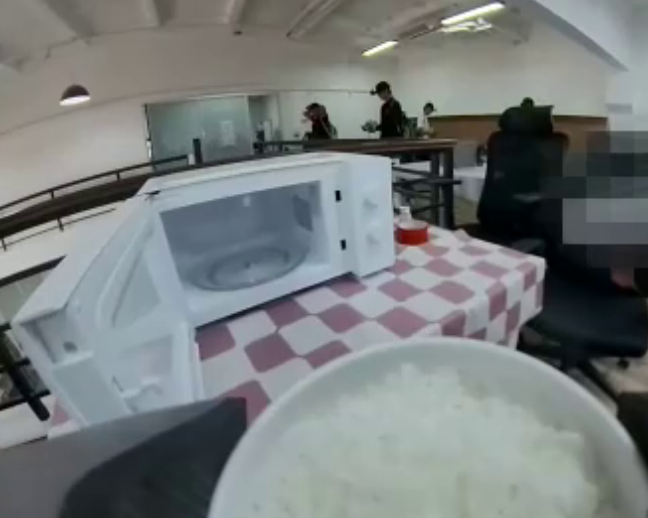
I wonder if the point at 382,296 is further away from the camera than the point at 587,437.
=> Yes
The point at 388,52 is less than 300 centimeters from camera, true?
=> No
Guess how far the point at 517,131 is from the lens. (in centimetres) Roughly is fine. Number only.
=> 128
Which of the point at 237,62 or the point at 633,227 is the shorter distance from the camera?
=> point at 633,227
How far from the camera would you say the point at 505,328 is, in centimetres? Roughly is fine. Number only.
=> 58
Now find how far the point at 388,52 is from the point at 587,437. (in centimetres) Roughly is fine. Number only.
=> 745
